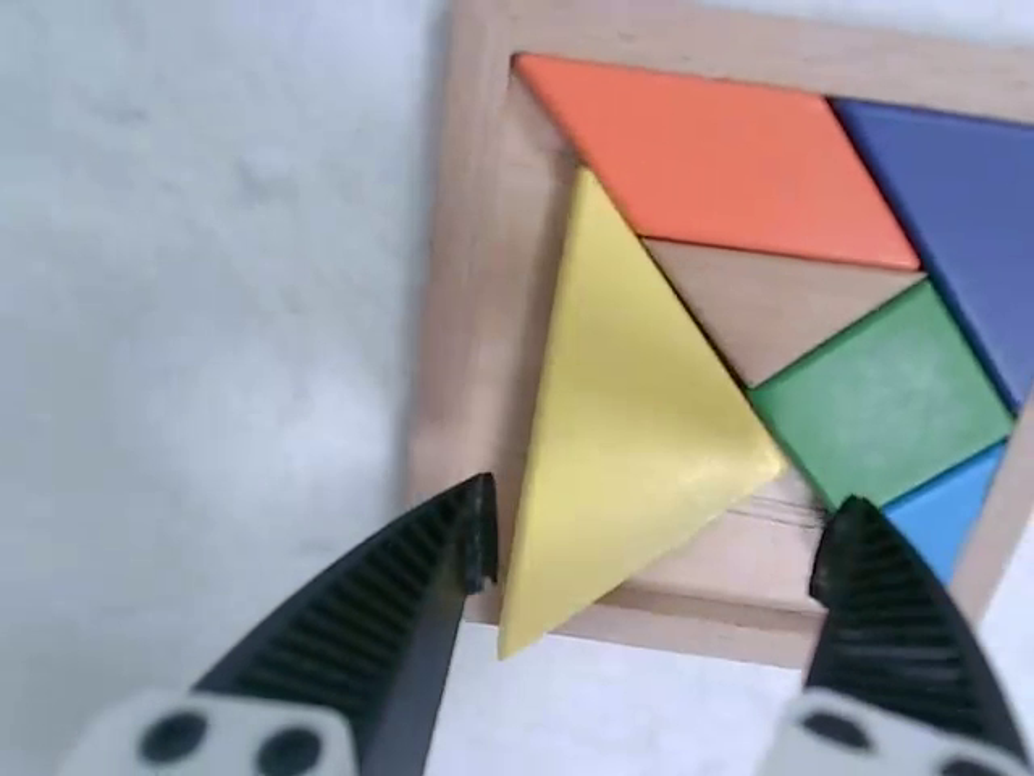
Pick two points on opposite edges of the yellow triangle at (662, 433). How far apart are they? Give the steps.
True size ≈ 4.8 cm
Edges: (535, 411), (782, 455)
Size in the image = √((782 - 535)² + (455 - 411)²) = 251 px
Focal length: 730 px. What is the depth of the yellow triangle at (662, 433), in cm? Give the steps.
Distance from the camera = focal length · true size / size in the image = 730 · 4.8 / 251 = 14.0 cm
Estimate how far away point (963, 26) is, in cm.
11.4
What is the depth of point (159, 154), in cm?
13.6
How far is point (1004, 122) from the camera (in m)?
0.117
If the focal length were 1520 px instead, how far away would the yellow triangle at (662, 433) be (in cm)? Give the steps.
Distance from the camera = focal length · true size / size in the image = 1520 · 4.8 / 251 = 29.1 cm
